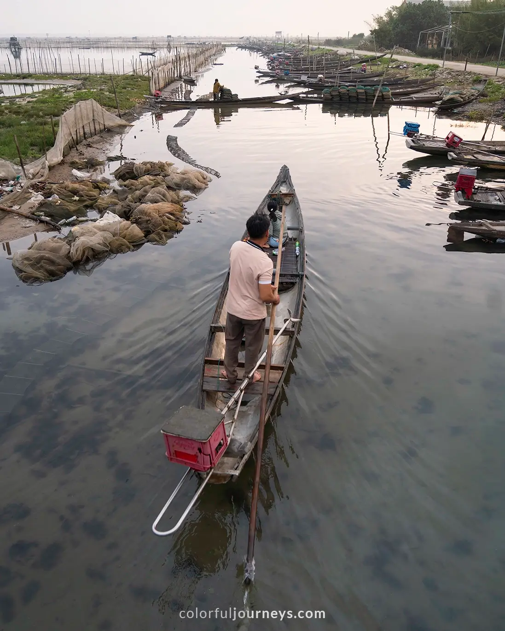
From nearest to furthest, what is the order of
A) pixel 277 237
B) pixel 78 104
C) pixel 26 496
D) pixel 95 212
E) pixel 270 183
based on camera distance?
pixel 26 496, pixel 277 237, pixel 95 212, pixel 270 183, pixel 78 104

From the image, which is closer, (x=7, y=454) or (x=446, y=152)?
(x=7, y=454)

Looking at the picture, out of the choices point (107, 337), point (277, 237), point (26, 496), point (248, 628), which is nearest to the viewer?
point (248, 628)

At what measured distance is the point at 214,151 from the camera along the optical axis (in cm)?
2120

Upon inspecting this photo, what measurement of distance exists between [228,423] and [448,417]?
3241 mm

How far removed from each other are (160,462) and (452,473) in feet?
12.1

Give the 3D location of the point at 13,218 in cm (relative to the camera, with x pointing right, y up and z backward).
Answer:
(-742, 300, -1255)

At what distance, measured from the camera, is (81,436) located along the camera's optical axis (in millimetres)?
5625

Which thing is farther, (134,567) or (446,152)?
(446,152)

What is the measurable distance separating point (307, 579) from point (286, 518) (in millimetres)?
668

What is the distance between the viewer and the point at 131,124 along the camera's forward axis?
2695 cm

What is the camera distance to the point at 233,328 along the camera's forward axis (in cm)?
524

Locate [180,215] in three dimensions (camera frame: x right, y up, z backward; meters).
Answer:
(-2.33, 3.22, -13.05)

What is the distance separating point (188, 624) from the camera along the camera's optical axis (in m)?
3.70

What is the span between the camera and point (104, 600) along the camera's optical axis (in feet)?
12.7

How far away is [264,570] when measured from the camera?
4.08 m

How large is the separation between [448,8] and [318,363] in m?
72.4

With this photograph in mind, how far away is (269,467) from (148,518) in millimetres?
1539

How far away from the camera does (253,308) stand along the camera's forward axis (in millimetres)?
4945

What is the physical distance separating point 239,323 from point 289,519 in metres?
2.36

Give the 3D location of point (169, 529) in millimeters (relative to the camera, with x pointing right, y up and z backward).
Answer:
(-908, -2332, -4410)

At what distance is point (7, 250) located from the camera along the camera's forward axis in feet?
35.8

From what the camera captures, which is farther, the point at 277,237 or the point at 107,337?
the point at 277,237
